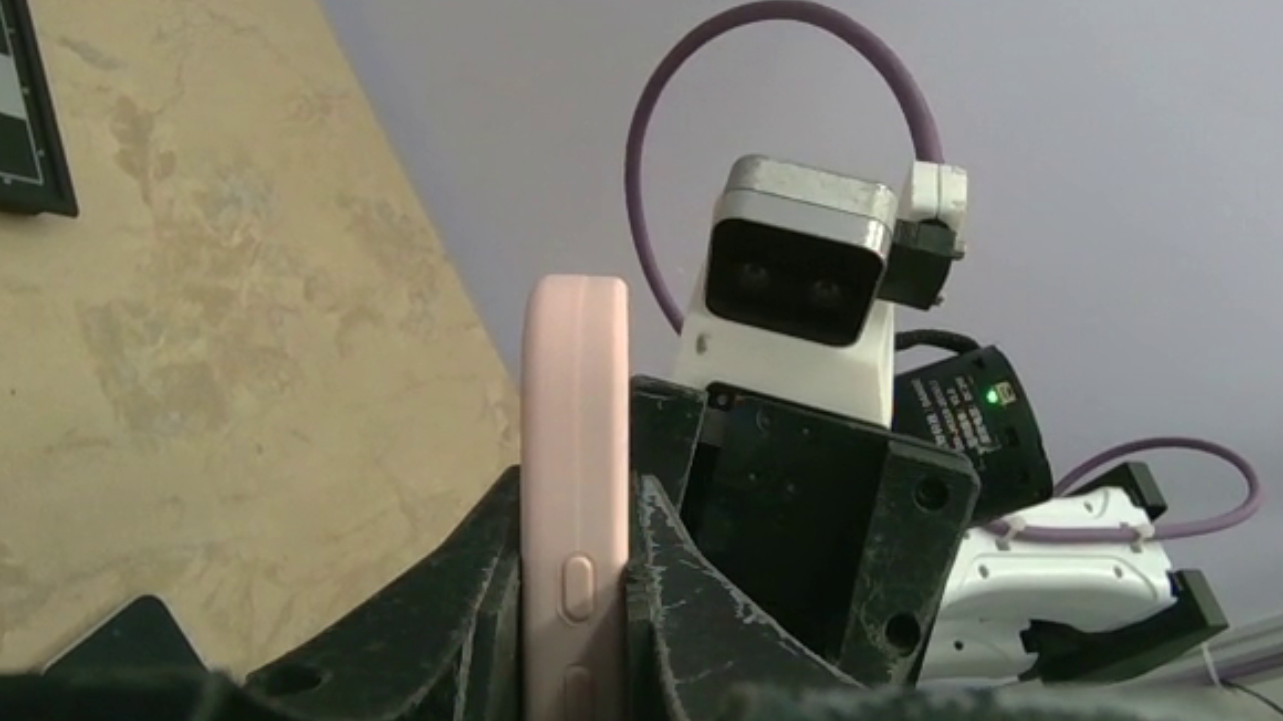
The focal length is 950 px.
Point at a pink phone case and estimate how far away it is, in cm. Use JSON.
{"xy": [576, 363], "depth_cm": 11.0}
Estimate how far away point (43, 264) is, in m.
0.462
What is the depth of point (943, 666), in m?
0.532
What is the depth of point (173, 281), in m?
0.535
